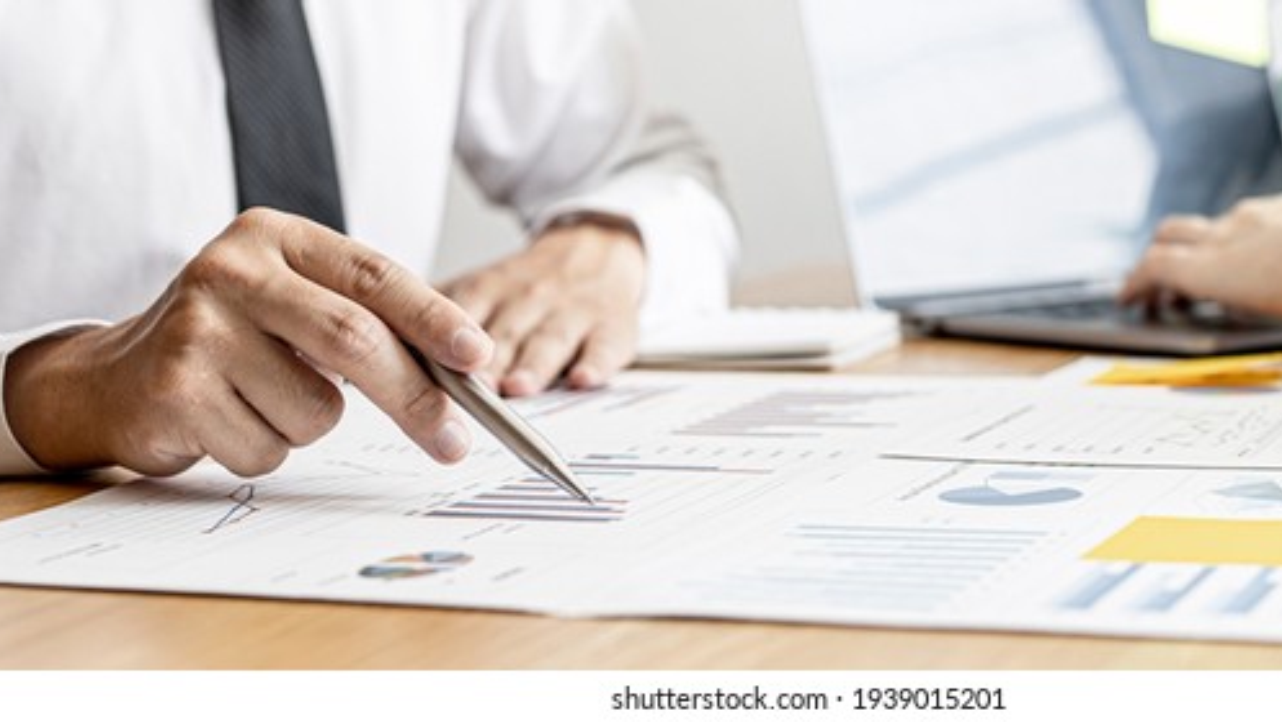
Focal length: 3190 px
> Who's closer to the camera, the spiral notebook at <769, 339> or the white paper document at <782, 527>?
the white paper document
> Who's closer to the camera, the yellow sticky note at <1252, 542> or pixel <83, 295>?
the yellow sticky note at <1252, 542>
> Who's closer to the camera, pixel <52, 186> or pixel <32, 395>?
pixel <32, 395>
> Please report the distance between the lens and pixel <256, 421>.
around 878 mm
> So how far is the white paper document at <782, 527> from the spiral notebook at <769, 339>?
around 390 mm
